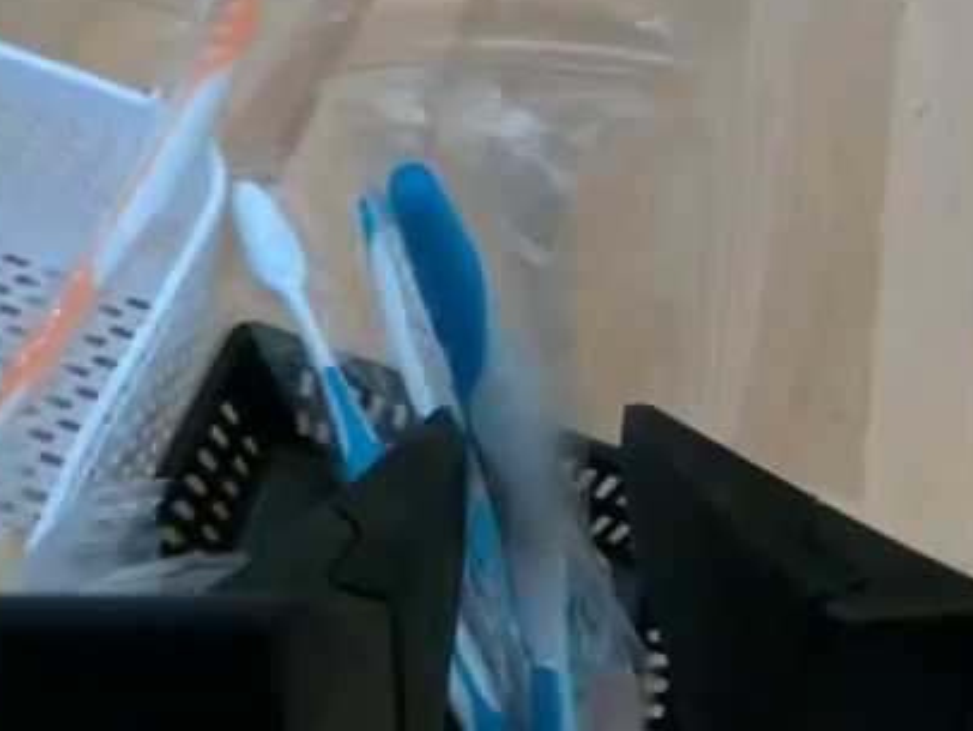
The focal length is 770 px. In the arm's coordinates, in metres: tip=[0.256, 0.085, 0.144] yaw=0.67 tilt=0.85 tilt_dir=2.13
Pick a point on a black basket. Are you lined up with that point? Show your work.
Black basket: at (236, 456)
Going straight down, the gripper lands at: (440, 580)
Offset right in the image ≈ -0.062 m
Offset up in the image ≈ 0.028 m
Image right, in the arm's axes = (cos(yaw), sin(yaw)) = (cos(0.67), sin(0.67)) = (0.784, 0.621)
Image up, in the arm's axes = (-sin(yaw), cos(yaw)) = (-0.621, 0.784)
Move = offset right · image right + offset up · image up = -0.062 · (0.784, 0.621) + 0.028 · (-0.621, 0.784) = (-0.066, -0.017) m
New position = tip + move = (0.256, 0.085) + (-0.066, -0.017) = (0.190, 0.068) m
Length of the move = √((-0.066)² + (-0.017)²) = 0.068 m
Lined up (within 0.02 m)? 0.068 ≥ 0.02, so no
